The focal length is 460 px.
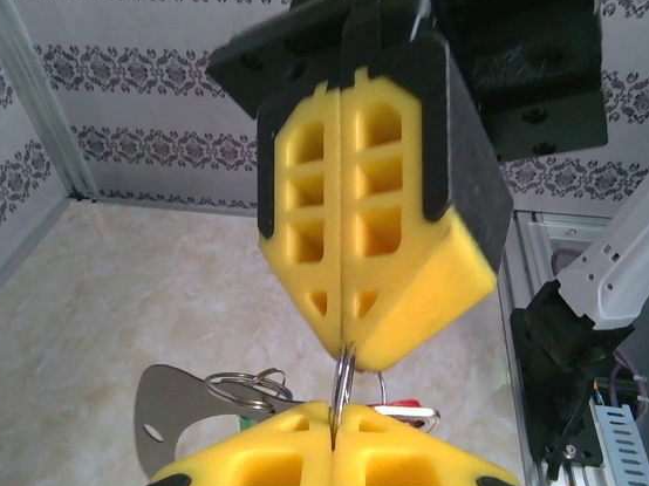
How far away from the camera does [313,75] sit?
0.122 meters

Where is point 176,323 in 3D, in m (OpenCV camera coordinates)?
(-0.197, 0.108, 0.610)

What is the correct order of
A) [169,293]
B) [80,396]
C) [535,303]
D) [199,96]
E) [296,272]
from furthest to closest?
[199,96]
[169,293]
[80,396]
[535,303]
[296,272]

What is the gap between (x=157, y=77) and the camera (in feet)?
2.304

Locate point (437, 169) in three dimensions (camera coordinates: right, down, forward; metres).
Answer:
(0.022, -0.014, 0.090)

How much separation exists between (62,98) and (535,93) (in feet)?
2.670

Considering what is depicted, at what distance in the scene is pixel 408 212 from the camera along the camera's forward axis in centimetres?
9.4

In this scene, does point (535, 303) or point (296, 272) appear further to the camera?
point (535, 303)

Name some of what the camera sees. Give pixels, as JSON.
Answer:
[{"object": "small silver split ring", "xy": [345, 378]}]

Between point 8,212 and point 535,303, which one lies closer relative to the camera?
point 535,303

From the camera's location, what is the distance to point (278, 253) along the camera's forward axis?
0.112 meters

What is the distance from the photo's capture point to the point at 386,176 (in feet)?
0.334

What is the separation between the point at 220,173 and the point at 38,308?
0.350 meters

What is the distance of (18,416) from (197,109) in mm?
483

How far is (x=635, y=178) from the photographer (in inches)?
26.96

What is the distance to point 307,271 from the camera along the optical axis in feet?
0.348

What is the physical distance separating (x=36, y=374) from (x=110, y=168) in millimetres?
410

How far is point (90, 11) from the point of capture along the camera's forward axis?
649mm
